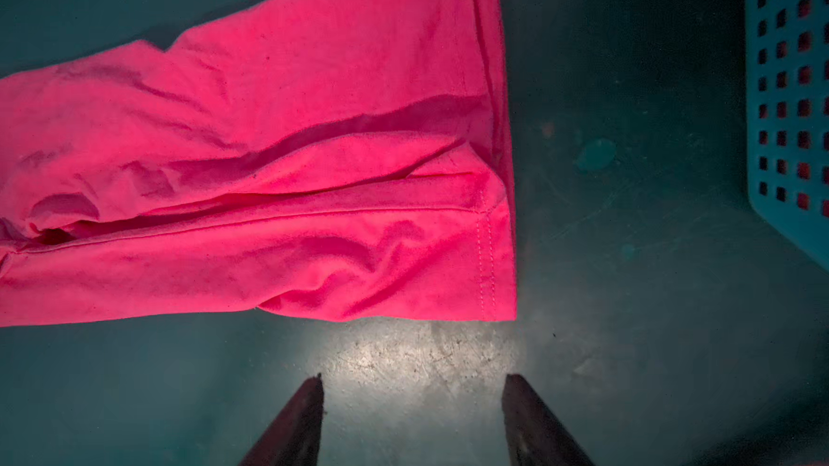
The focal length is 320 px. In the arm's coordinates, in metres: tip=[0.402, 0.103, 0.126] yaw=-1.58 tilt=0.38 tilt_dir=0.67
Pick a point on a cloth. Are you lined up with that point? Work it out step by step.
Cloth: pixel (278, 166)
Going straight down, the gripper lands at: (442, 282)
Error right in the image ≈ -0.103 m
Error up in the image ≈ 0.063 m
Image right, in the arm's axes = (cos(yaw), sin(yaw)) = (cos(-1.58), sin(-1.58)) = (-0.009, -1.000)
Image up, in the arm's axes = (-sin(yaw), cos(yaw)) = (1.000, -0.009)
Move = error right × image right + error up × image up = -0.103 × (-0.009, -1.000) + 0.063 × (1.000, -0.009) = (0.064, 0.102) m
Goal = tip + move = (0.402, 0.103) + (0.064, 0.102) = (0.466, 0.205) m
Distance to move = √(0.064² + 0.102²) = 0.120 m
Lined up (within 0.02 m)? 0.120 ≥ 0.02, so no
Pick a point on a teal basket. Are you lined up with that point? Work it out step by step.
Teal basket: pixel (782, 191)
Going straight down, the gripper lands at: (442, 282)
Error right in the image ≈ 0.144 m
Error up in the image ≈ 0.054 m
Image right, in the arm's axes = (cos(yaw), sin(yaw)) = (cos(-1.58), sin(-1.58)) = (-0.009, -1.000)
Image up, in the arm's axes = (-sin(yaw), cos(yaw)) = (1.000, -0.009)
Move = error right × image right + error up × image up = 0.144 × (-0.009, -1.000) + 0.054 × (1.000, -0.009) = (0.053, -0.144) m
Goal = tip + move = (0.402, 0.103) + (0.053, -0.144) = (0.455, -0.041) m
Distance to move = √(0.053² + (-0.144)²) = 0.153 m
Lined up (within 0.02 m)? 0.153 ≥ 0.02, so no
